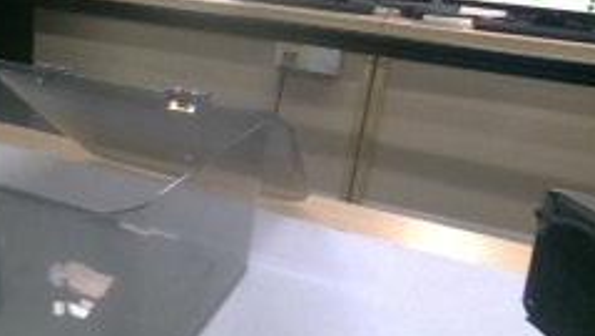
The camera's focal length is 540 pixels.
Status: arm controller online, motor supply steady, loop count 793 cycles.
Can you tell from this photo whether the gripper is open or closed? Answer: No, the photo doesn't show the gripper clearly enough to tell.
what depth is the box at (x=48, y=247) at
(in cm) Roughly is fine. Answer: about 19 centimeters
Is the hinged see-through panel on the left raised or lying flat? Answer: Raised at an angle
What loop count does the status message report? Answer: The reported loop count is 793 cycles.
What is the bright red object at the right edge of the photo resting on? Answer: That object is black, not red.
